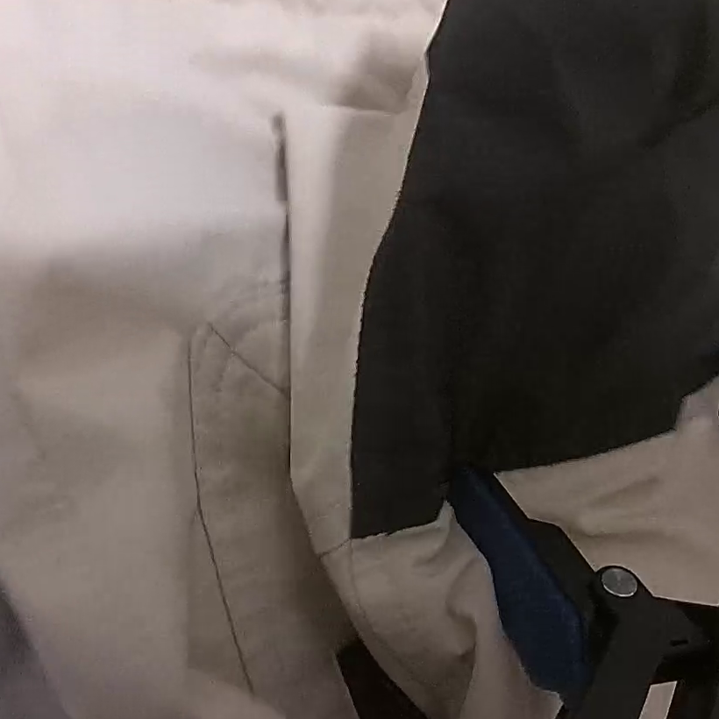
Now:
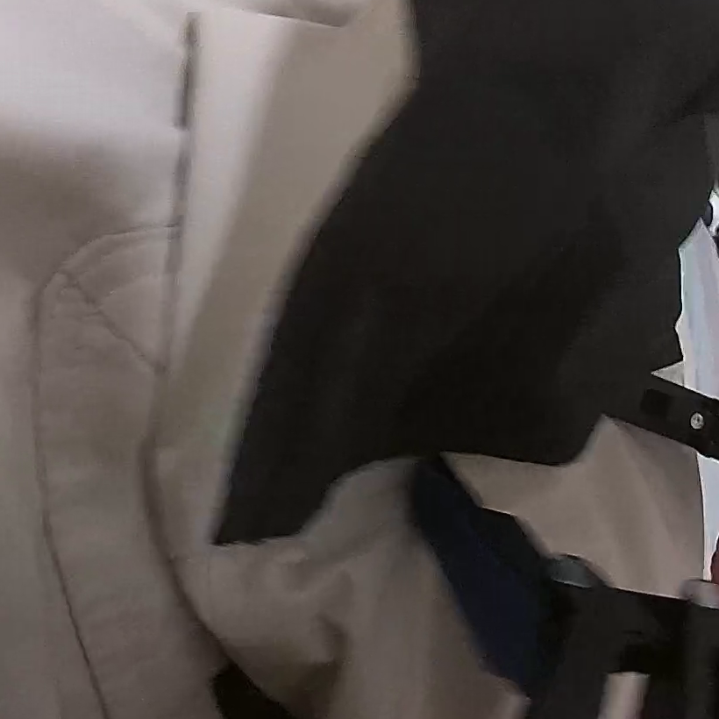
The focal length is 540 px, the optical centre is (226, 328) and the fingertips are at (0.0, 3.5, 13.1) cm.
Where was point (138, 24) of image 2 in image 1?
[239, 120]
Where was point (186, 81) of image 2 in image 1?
[281, 162]
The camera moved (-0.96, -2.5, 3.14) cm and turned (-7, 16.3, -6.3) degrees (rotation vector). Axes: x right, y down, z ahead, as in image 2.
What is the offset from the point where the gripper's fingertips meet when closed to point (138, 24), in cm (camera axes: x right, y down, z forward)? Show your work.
Match in image 1: (239, 120)
Lens distortion: too large to triangulate
Depth by eye ~ 13.3 cm
Right of the camera ~ -2.5 cm
Down from the camera ~ -8.6 cm
Offset = (right, down, depth) - fingertips = (-2.5, -8.6, 13.3) - (0.0, 3.5, 13.1) = (-2.5, -12.1, 0.2) cm
If I closed now, would that point be between the fingertips? no
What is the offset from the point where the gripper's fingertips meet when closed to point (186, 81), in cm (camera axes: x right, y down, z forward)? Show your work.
Match in image 1: (281, 162)
Lens distortion: too large to triangulate
Depth by eye ~ 13.4 cm
Right of the camera ~ -1.1 cm
Down from the camera ~ -6.6 cm
Offset = (right, down, depth) - fingertips = (-1.1, -6.6, 13.4) - (0.0, 3.5, 13.1) = (-1.1, -10.1, 0.3) cm
If I closed now, would that point be between the fingertips? no
